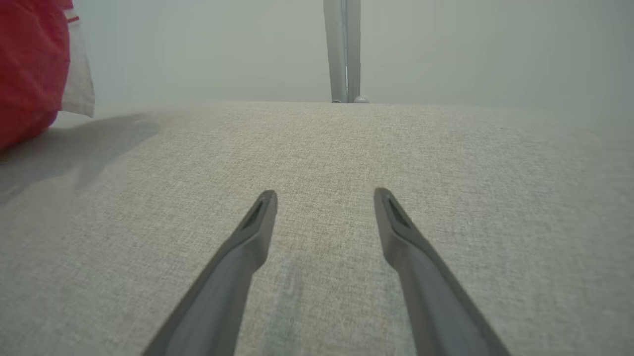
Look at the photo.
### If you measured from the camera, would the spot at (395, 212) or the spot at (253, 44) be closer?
spot at (395, 212)

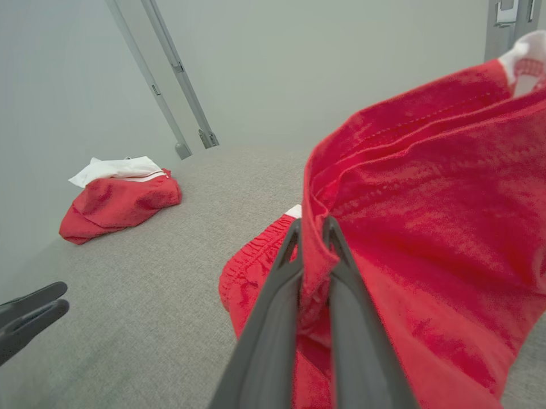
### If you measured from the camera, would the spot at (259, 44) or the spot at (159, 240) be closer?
spot at (159, 240)

